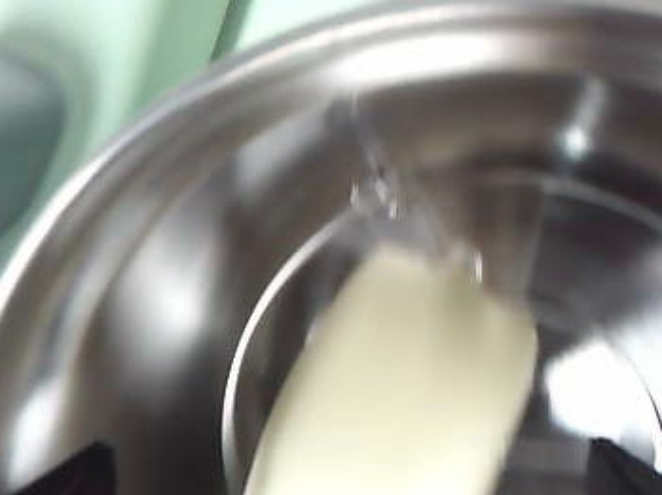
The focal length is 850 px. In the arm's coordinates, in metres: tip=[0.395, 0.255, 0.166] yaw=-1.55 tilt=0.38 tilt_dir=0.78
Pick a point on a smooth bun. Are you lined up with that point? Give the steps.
Smooth bun: at (389, 440)
Where the gripper would land: (354, 470)
Error right in the image: about 0.006 m
Error up in the image: about 0.006 m
Image right, in the arm's axes = (cos(yaw), sin(yaw)) = (cos(-1.55), sin(-1.55)) = (0.021, -1.000)
Image up, in the arm's axes = (-sin(yaw), cos(yaw)) = (1.000, 0.021)
Move = error right * image right + error up * image up = 0.006 * (0.021, -1.000) + 0.006 * (1.000, 0.021) = (0.006, -0.006) m
New position = tip + move = (0.395, 0.255) + (0.006, -0.006) = (0.401, 0.249) m
Length of the move = sqrt(0.006^2 + (-0.006)^2) = 0.008 m
Lined up (within 0.02 m)? 0.008 < 0.02, so yes
